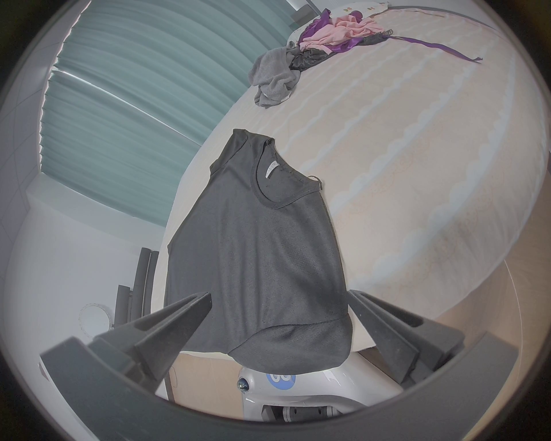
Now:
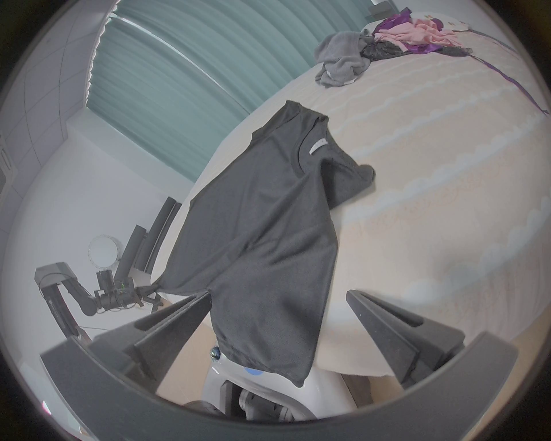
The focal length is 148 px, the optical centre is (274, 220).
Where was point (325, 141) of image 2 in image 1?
[276, 163]
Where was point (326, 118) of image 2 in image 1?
[272, 140]
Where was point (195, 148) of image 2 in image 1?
[156, 192]
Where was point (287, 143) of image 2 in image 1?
[244, 171]
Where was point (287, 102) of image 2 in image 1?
[234, 130]
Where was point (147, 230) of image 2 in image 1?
[131, 287]
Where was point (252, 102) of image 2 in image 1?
[201, 134]
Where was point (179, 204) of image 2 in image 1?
[156, 252]
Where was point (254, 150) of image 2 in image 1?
[216, 183]
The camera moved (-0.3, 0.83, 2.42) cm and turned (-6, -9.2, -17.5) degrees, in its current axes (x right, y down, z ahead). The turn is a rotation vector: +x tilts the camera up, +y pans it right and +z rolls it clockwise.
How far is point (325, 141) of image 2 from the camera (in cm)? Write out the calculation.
Match in image 1: (276, 163)
Lens distortion: too large to triangulate
Estimated depth ≈ 19.4 cm
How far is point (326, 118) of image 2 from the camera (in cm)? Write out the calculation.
Match in image 1: (272, 140)
Lens distortion: too large to triangulate
Estimated depth ≈ 23.2 cm
